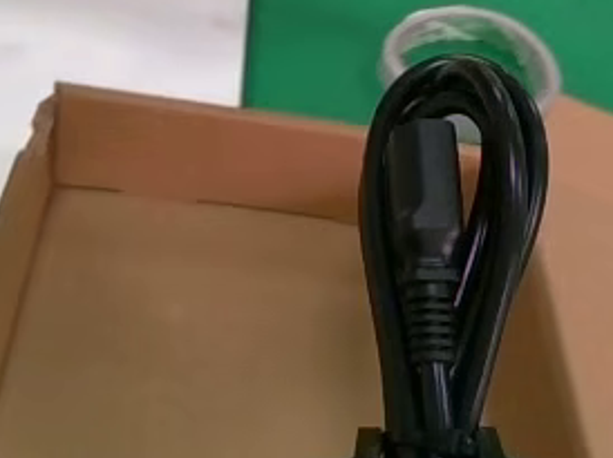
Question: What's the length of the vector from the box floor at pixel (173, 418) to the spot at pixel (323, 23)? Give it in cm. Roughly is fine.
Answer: Roughly 24 cm in a straight line.

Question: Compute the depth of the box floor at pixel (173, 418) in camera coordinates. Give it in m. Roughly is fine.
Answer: 0.31 m.

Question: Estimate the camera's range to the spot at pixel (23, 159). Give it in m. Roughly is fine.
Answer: 0.30 m or so.

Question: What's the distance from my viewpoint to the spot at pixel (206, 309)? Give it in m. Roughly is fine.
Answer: The spot at pixel (206, 309) sits about 0.33 m away.

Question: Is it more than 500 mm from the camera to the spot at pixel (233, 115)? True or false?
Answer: false

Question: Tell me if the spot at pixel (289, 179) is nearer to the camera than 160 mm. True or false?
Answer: false

